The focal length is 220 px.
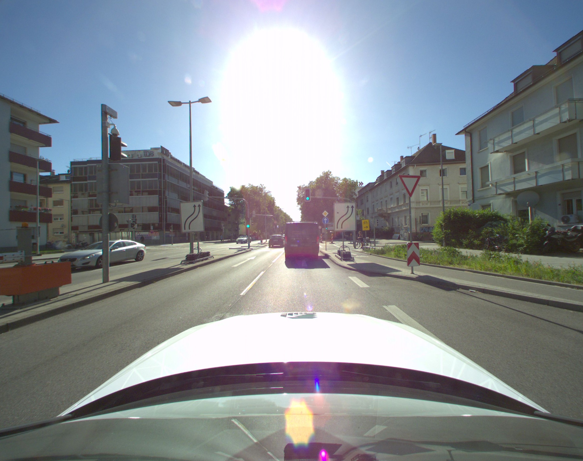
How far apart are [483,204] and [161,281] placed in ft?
84.8

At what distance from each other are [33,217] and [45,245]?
311cm

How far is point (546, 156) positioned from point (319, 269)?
61.0ft

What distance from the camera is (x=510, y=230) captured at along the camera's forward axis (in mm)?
13098

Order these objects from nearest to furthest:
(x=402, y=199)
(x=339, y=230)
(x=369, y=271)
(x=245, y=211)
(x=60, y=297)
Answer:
(x=60, y=297) < (x=369, y=271) < (x=339, y=230) < (x=402, y=199) < (x=245, y=211)

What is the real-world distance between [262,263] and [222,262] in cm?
233

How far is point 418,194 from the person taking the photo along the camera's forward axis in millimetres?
33447

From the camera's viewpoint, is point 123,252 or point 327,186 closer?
point 123,252

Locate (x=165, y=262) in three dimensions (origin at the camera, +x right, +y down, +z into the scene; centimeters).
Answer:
(-757, 190, 1268)

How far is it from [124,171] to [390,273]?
9.27 meters

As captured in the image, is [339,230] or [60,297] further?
[339,230]

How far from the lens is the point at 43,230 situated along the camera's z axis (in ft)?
75.4

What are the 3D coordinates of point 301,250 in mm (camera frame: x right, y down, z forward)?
(312, 1190, 12299)

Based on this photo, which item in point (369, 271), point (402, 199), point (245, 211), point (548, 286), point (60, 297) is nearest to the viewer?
point (60, 297)

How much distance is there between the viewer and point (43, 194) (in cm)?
2294

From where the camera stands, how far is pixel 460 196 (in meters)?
32.8

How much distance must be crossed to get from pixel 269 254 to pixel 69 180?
53.3 meters

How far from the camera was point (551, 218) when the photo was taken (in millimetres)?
14789

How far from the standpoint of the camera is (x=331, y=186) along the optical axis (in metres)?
64.3

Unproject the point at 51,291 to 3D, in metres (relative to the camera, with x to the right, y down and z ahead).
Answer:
(-5.55, 1.40, 4.95)

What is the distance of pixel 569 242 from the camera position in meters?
11.3

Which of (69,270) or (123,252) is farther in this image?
(123,252)

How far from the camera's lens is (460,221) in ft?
55.6
